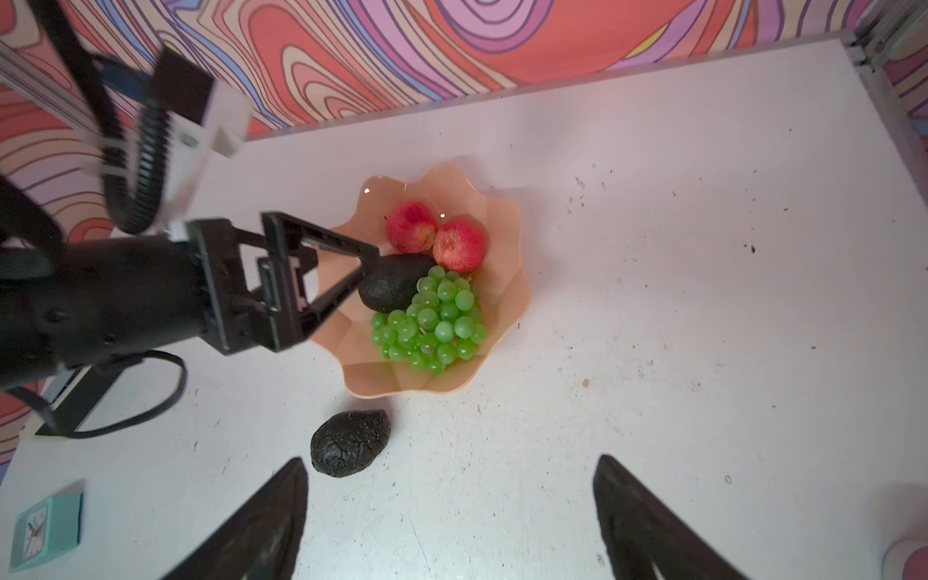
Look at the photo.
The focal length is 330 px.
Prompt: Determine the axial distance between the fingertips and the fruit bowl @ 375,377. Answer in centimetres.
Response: approx. 19.2 cm

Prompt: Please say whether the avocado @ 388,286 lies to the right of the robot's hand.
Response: no

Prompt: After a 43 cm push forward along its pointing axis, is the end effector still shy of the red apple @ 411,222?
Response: no

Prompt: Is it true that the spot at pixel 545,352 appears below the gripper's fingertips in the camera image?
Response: no

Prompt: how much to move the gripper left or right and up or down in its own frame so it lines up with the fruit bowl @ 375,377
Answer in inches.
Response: left: 2.7 in, down: 5.2 in

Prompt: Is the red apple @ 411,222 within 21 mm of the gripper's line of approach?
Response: no

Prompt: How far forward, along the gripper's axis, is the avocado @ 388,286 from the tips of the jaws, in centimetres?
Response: approx. 25.0 cm

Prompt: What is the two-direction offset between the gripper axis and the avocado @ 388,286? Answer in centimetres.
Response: left: 5.9 cm, down: 6.8 cm

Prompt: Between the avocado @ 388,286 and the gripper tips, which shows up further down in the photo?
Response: the gripper tips

